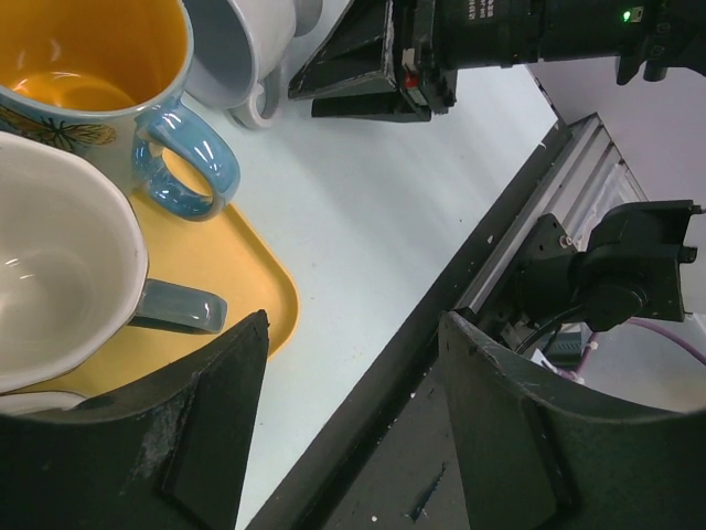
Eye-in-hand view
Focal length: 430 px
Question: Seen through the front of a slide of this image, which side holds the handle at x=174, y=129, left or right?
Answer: Left

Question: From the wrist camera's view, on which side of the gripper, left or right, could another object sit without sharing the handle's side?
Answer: Right

